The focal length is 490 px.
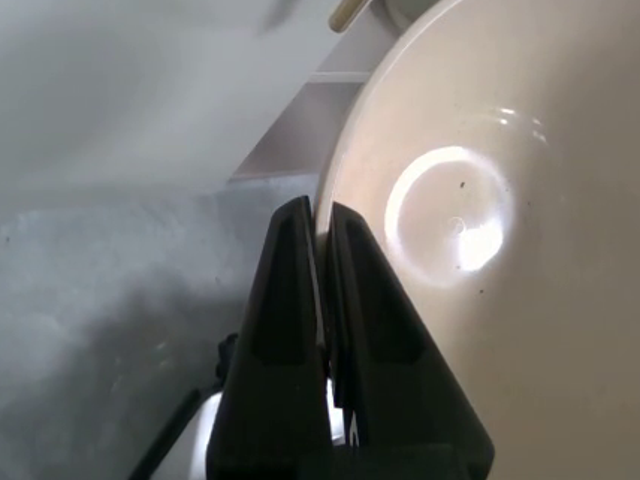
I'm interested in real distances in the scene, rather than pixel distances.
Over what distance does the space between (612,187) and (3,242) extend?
69.7 cm

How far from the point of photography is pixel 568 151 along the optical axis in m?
0.17

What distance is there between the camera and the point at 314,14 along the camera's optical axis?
0.974 ft

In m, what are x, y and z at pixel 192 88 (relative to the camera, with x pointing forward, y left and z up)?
(0.352, 0.095, 0.111)

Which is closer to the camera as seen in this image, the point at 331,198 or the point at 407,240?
the point at 331,198

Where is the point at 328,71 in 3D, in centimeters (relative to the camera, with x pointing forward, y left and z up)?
(43.1, -0.6, 14.9)

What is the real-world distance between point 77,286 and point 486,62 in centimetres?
66.4

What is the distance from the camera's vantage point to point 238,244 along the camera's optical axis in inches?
30.61

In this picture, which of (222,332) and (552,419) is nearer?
(552,419)

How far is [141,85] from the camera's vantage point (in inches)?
12.87

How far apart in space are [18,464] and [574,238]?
737 mm

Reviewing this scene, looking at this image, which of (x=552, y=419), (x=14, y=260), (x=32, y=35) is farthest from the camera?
(x=14, y=260)

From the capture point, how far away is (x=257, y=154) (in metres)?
0.68

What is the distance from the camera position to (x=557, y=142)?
0.17 m

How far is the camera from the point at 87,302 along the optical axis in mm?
670

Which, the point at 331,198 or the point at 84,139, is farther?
the point at 84,139

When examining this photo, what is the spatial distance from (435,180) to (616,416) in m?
0.09

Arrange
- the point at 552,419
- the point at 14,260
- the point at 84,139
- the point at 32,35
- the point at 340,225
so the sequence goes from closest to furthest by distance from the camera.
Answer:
1. the point at 340,225
2. the point at 552,419
3. the point at 32,35
4. the point at 84,139
5. the point at 14,260

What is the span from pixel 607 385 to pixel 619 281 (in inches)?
1.33

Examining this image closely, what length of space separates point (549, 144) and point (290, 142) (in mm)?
557

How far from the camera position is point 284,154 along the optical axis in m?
0.70

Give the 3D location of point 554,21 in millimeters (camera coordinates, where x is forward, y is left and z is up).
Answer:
(135, -62, 59)

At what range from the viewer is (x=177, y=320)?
724 millimetres
